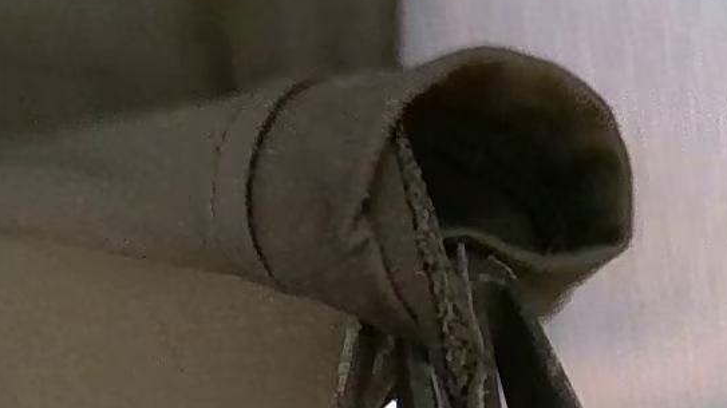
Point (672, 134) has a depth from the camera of 0.182 m.
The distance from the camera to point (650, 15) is 0.176 m.
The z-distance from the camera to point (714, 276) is 0.187 m.
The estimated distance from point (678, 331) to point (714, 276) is 0.014 m.
